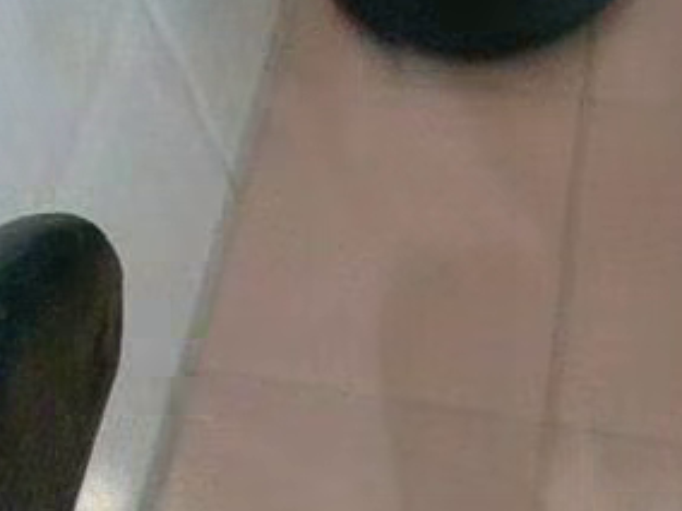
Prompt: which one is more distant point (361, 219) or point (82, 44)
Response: point (361, 219)

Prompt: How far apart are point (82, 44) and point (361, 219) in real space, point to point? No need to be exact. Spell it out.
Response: thirteen inches

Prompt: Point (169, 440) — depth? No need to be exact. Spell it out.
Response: twenty-eight inches

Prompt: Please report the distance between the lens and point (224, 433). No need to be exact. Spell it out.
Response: twenty-nine inches

